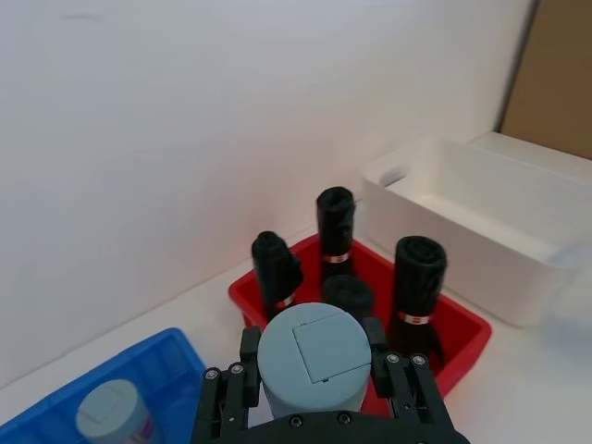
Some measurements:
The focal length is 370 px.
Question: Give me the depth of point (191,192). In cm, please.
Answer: 45.7

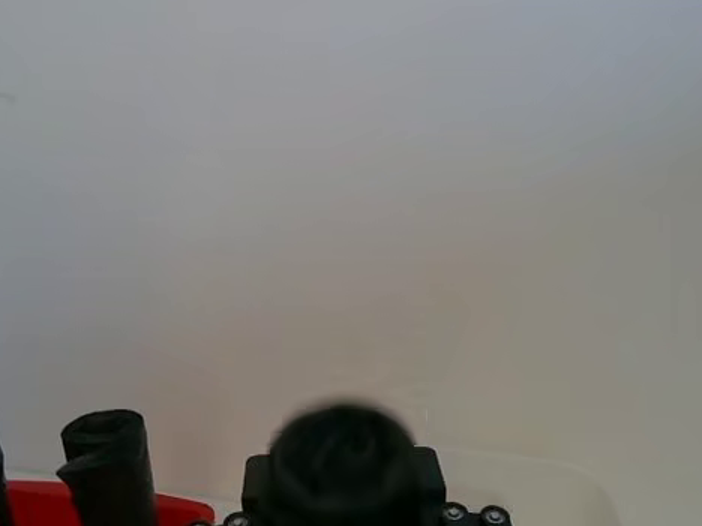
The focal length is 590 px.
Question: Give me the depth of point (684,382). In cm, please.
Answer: 43.4

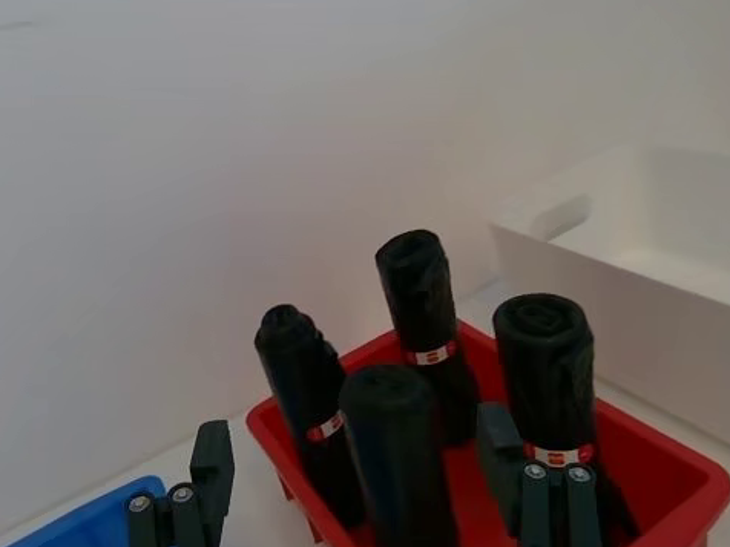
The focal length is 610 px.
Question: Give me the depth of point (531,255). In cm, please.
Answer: 47.9

